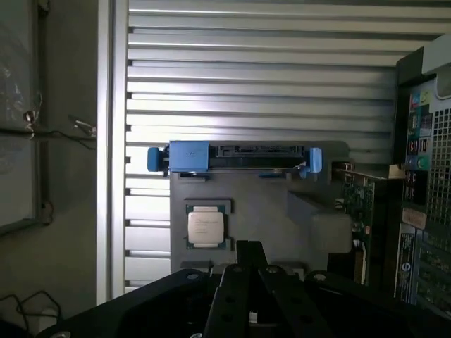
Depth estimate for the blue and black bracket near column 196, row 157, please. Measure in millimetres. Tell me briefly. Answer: 184 mm from the camera.
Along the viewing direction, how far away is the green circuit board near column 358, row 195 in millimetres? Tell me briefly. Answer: 279 mm.
